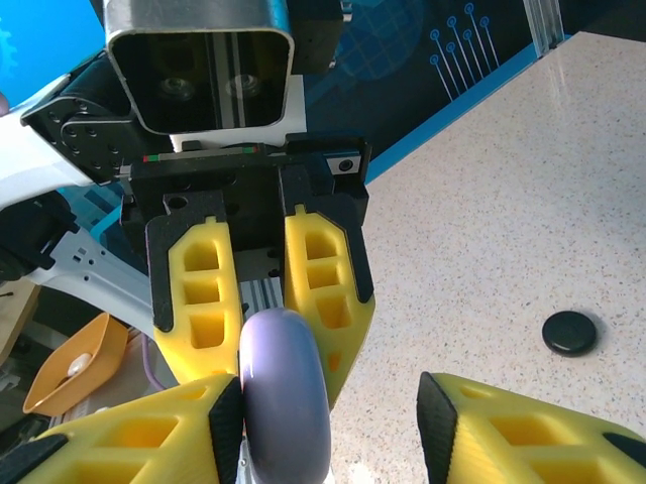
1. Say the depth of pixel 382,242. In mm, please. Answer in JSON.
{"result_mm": 650}
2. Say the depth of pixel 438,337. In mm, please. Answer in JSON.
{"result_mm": 491}
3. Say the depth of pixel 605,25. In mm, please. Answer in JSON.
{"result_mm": 654}
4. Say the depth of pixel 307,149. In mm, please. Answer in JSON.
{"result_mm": 159}
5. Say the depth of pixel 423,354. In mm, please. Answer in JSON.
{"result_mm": 488}
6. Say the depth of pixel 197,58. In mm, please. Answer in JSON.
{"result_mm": 94}
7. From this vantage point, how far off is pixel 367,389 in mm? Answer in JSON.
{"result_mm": 499}
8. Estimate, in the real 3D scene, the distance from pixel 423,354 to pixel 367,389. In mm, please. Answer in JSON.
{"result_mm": 83}
